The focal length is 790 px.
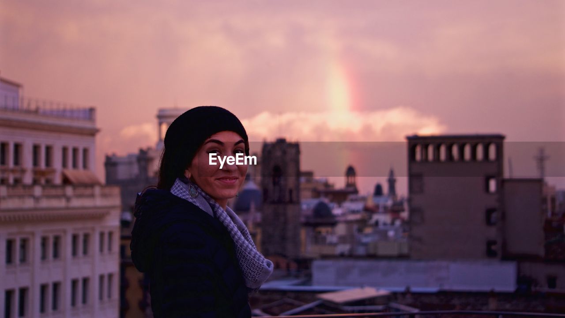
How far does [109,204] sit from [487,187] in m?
21.3

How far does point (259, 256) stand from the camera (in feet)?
9.36

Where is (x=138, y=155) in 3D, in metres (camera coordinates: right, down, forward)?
(-11.64, -0.27, 64.12)

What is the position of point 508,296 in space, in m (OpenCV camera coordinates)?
(10.18, 6.19, 35.59)

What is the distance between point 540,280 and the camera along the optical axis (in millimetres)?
38344

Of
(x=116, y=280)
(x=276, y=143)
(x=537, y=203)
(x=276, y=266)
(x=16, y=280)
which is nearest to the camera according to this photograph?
(x=16, y=280)

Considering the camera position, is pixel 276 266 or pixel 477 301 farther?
pixel 276 266

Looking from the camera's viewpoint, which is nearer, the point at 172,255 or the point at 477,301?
the point at 172,255

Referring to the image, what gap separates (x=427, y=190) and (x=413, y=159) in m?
1.85

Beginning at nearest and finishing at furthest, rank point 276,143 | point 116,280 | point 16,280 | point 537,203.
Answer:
point 16,280, point 116,280, point 537,203, point 276,143

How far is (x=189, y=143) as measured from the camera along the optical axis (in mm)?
2877

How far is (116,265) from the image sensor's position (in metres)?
32.8

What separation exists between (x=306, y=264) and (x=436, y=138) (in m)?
15.1

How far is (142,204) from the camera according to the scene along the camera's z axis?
2.81m

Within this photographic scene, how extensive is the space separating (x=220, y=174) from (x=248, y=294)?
1.47ft

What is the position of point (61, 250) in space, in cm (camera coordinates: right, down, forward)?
(-830, 343, 2967)

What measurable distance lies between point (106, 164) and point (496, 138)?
3456cm

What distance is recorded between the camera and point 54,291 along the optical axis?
29094 millimetres

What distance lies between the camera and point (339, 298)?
3209cm

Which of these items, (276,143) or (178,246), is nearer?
(178,246)

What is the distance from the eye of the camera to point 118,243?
33719mm

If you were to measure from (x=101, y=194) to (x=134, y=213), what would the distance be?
3024 cm

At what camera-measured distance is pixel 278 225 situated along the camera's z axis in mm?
71812
